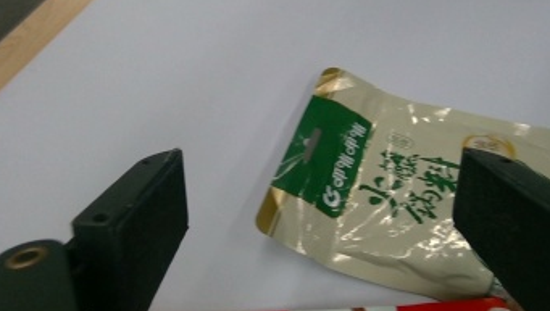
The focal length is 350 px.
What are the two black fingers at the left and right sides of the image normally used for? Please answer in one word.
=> Gripping
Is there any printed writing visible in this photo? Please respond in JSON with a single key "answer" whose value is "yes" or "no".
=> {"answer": "yes"}
What's the depth to the spot at pixel column 444, row 237? Give it in meters. Roughly is fine.
=> The camera sees the spot at pixel column 444, row 237 at a depth of 0.19 m.
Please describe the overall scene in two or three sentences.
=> A shiny, pale gold and green packet printed with Korean text lies on a plain, light-coloured surface. Two dark gripper fingers extend into view from the left and right, and part of a red item is visible along the bottom edge. A strip of brown, wood-like material can be seen in the upper left corner.
